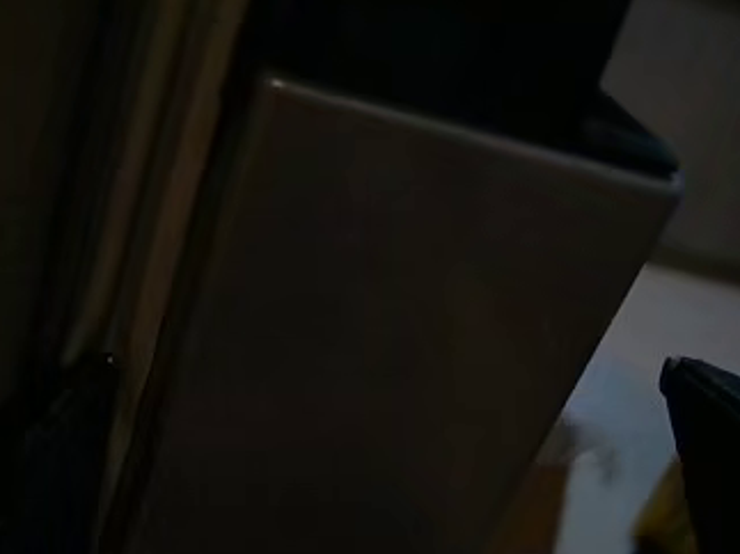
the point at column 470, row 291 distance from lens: 9.2 centimeters.
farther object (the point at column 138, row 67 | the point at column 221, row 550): The point at column 221, row 550.
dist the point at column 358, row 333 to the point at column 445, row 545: 3.3 centimeters.
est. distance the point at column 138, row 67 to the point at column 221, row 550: 5.5 centimeters.
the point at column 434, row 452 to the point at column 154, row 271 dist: 3.6 centimeters.
